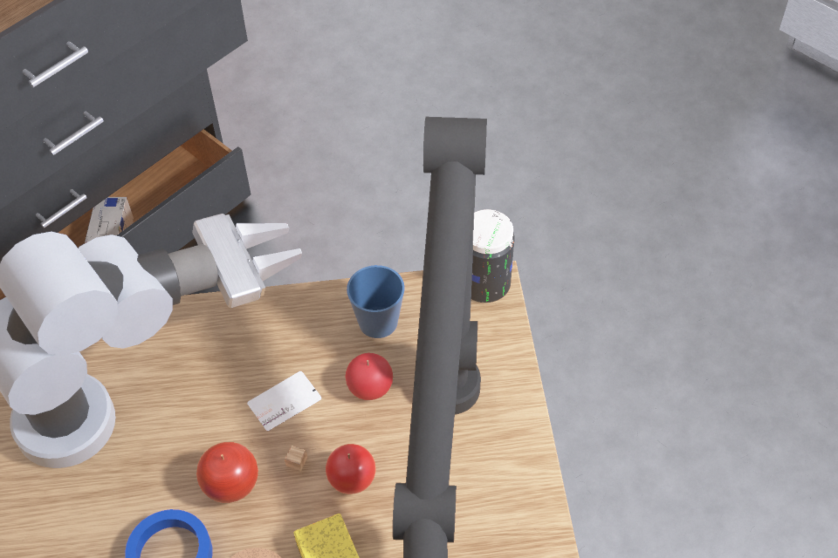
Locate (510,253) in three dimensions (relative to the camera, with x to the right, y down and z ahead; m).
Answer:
(0.123, -0.035, 1.559)

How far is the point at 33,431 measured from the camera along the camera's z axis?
148.0 cm

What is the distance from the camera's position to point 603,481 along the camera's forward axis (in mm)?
2140

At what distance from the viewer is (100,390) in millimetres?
1515

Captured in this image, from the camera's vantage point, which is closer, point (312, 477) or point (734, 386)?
point (312, 477)

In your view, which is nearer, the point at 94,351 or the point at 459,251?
the point at 459,251

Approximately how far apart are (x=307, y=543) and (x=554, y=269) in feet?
3.871

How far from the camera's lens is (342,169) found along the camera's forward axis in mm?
2609

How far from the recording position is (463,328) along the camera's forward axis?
141.9cm

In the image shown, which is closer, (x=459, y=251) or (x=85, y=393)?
(x=459, y=251)

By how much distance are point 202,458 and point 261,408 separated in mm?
132

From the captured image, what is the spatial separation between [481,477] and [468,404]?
100 millimetres

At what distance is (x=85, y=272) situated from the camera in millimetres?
1320

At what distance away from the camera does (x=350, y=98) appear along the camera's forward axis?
2.742 metres

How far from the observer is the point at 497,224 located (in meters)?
1.552

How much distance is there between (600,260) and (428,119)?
4.061 feet

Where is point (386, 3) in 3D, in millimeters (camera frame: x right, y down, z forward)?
(-84, -706, 2944)
